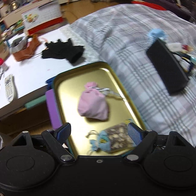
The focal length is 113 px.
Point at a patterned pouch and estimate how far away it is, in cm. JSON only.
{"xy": [114, 139], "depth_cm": 24.7}
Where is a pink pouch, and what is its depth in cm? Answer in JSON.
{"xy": [93, 104], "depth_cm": 27.3}
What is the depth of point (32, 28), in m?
0.49
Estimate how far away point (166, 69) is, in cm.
25.5
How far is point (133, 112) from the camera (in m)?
0.31
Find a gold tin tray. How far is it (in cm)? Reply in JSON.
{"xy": [69, 90], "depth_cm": 34.6}
